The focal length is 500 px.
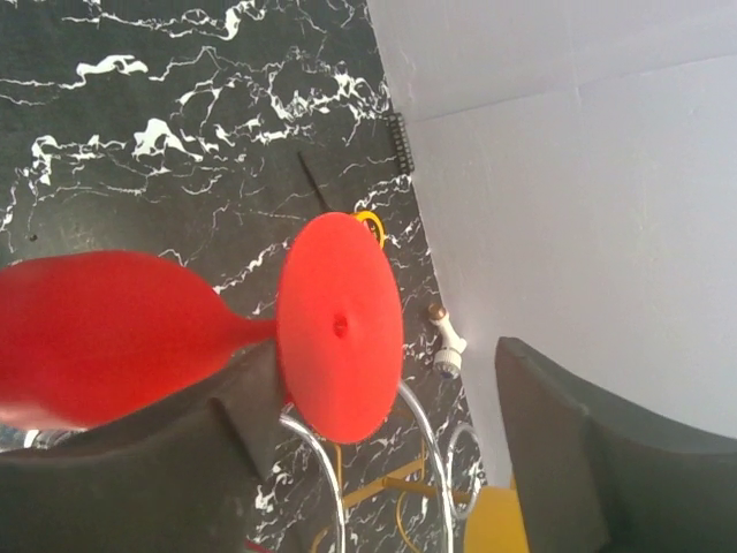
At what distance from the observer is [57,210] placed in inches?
12.92

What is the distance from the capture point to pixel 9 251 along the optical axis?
1.004ft

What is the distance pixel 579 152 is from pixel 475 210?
148mm

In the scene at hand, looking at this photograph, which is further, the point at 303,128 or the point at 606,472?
the point at 303,128

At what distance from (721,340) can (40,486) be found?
67.1 centimetres

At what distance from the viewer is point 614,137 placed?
53.0 cm

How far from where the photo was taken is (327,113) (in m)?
0.544

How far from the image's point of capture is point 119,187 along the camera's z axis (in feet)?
1.183

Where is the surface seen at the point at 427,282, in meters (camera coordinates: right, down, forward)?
(0.084, 0.009, 0.700)

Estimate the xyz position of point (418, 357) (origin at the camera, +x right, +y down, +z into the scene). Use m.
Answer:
(0.068, 0.110, 0.671)

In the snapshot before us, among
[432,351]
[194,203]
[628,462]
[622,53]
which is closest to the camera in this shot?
[628,462]

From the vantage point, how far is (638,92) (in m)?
0.503

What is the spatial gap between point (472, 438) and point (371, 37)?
1.979 ft

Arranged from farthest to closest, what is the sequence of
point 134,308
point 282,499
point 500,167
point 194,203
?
point 500,167 > point 282,499 > point 194,203 > point 134,308

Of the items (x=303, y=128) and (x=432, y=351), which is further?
(x=432, y=351)

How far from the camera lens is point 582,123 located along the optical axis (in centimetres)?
54.2

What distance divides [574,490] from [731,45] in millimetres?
532

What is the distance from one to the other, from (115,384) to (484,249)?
22.38 inches

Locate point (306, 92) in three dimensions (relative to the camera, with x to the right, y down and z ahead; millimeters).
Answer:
(-63, -189, 519)

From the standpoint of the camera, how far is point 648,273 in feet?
1.863

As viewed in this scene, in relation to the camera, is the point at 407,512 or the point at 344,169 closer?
the point at 344,169

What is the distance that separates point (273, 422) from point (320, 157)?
0.432 meters

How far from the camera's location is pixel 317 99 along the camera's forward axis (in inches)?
20.94
